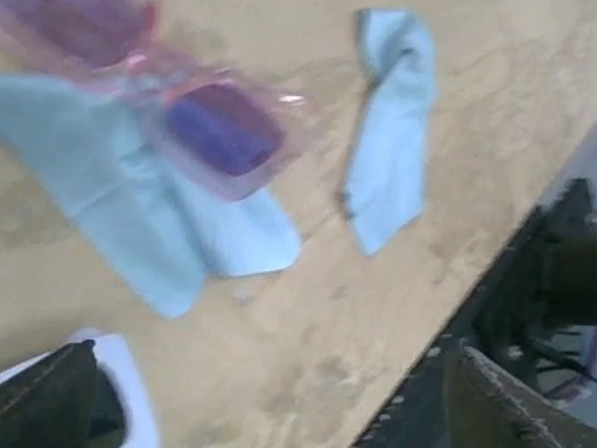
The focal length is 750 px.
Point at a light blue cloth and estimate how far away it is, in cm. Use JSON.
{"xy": [387, 161], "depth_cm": 39.5}
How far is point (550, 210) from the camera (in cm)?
55.4
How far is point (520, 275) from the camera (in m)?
0.501
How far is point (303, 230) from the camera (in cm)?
35.1
